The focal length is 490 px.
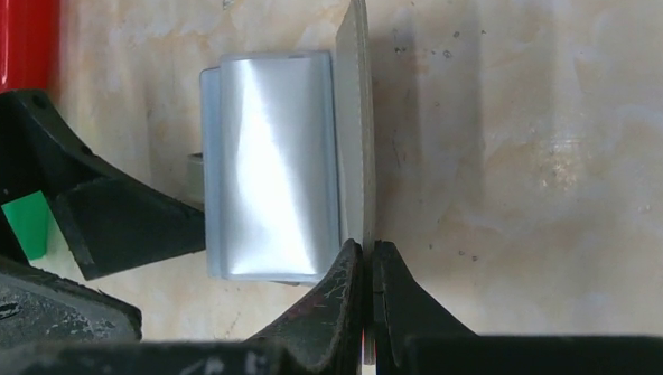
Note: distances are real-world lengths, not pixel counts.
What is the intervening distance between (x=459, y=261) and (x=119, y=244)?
0.563 feet

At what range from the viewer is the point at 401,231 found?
193mm

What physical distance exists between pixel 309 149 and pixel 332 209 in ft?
0.084

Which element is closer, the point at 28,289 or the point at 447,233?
the point at 28,289

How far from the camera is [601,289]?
148 millimetres

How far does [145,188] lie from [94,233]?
1.37 inches

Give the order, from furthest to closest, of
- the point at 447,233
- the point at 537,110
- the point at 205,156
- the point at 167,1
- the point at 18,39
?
the point at 18,39
the point at 167,1
the point at 205,156
the point at 447,233
the point at 537,110

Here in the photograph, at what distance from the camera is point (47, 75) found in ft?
1.161

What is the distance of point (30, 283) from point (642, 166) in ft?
0.625

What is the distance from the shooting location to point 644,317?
0.141 metres

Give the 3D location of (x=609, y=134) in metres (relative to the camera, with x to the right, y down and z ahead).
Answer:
(0.088, -0.017, 0.143)

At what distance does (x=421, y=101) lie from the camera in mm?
182

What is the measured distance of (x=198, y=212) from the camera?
24.8 cm

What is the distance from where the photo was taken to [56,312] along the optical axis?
16.0cm

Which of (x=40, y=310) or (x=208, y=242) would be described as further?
(x=208, y=242)

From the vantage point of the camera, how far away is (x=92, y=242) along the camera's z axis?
256 mm

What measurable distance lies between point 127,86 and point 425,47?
197mm

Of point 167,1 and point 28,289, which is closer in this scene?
point 28,289

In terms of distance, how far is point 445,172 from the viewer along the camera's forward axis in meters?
0.179

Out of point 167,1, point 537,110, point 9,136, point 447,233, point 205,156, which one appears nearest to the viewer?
point 537,110

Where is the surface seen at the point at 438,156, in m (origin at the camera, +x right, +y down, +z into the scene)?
(0.041, -0.012, 0.180)

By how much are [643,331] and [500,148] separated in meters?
0.075

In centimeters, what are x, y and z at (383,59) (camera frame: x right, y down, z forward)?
(2.1, -5.1, 19.1)
